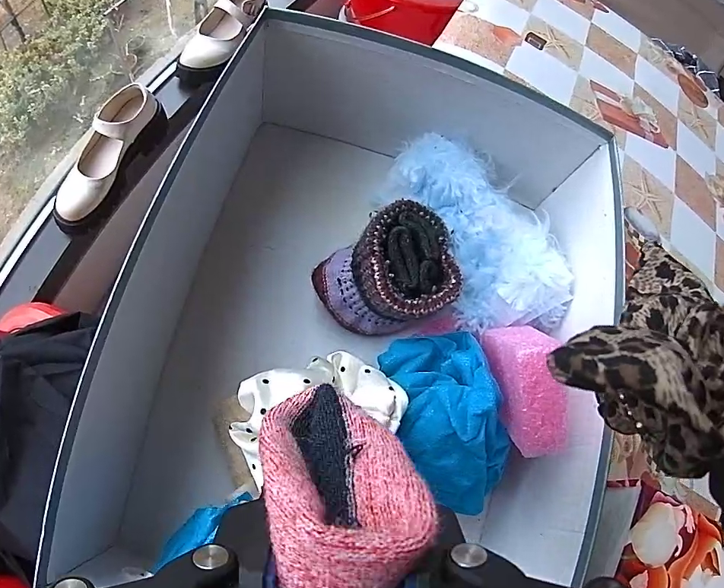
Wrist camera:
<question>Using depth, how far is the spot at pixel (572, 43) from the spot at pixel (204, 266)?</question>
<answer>0.427 m.</answer>
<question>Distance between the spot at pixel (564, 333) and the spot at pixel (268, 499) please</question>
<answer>0.197 m.</answer>
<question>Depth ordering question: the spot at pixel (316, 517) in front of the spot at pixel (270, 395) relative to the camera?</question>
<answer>Yes.</answer>
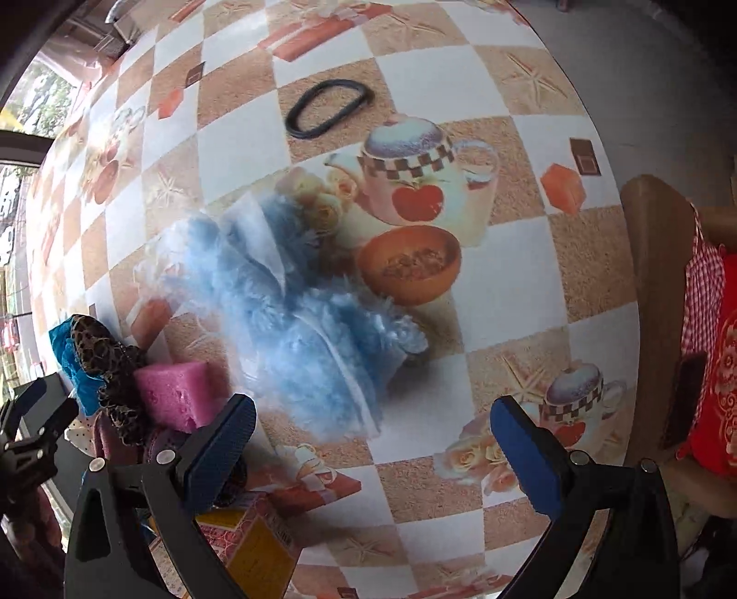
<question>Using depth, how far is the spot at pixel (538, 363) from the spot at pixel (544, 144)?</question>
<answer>0.129 m.</answer>
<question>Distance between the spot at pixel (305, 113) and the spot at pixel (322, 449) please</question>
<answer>0.208 m.</answer>
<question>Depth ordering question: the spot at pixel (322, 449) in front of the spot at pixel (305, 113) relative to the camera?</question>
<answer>No.</answer>
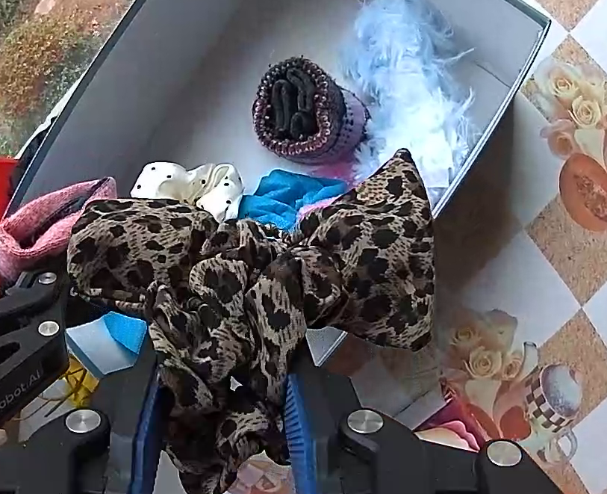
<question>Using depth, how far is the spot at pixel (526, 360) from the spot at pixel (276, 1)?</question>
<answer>0.303 m.</answer>
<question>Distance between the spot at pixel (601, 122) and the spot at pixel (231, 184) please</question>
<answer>0.249 m.</answer>
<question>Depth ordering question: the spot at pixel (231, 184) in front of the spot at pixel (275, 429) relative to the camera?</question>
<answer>No.</answer>
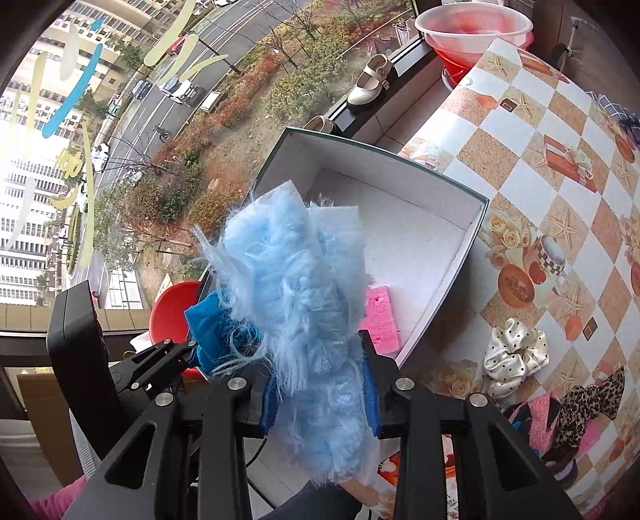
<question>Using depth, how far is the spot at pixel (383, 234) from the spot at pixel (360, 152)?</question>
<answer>0.101 m.</answer>
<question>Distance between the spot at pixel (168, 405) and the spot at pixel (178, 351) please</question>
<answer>0.128 m.</answer>
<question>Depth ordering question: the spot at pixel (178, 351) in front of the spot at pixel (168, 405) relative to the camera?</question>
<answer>No.</answer>
